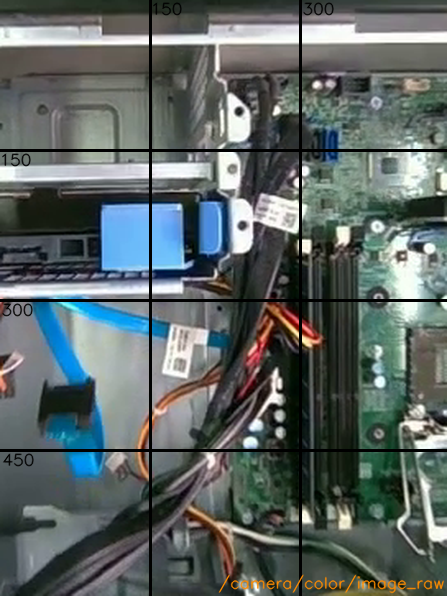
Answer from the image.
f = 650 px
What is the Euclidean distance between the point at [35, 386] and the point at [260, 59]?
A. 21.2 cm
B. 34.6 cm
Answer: A. 21.2 cm
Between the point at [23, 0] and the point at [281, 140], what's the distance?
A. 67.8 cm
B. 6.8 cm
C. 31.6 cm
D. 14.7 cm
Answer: D. 14.7 cm
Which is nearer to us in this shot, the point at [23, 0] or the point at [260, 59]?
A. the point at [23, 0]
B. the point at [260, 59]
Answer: A. the point at [23, 0]
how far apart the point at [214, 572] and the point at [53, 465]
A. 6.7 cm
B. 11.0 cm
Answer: B. 11.0 cm
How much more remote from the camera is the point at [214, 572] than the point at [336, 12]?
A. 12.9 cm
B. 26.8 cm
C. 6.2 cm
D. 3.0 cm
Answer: A. 12.9 cm
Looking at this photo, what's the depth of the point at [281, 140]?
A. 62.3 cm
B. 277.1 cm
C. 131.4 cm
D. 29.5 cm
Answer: D. 29.5 cm
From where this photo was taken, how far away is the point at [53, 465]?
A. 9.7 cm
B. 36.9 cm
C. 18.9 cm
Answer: B. 36.9 cm
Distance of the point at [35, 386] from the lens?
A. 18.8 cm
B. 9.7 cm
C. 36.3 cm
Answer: C. 36.3 cm
